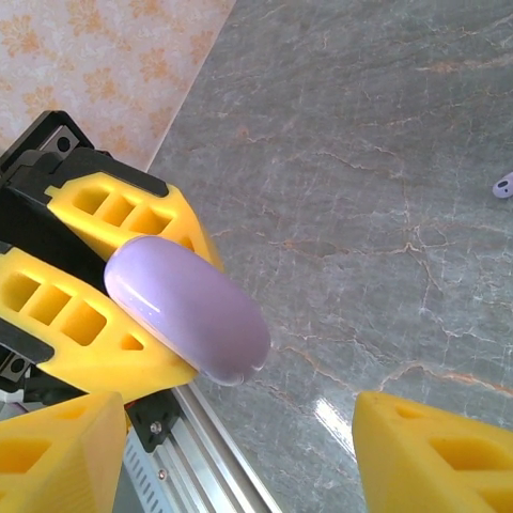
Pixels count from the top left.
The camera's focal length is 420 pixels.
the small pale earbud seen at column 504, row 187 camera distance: 11.4 inches.
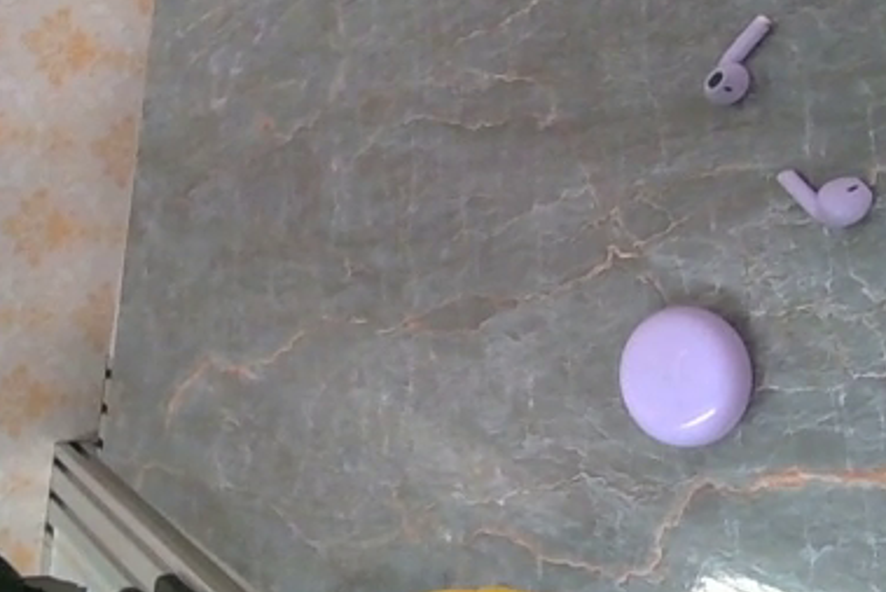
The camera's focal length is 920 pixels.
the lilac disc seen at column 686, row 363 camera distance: 12.4 inches.
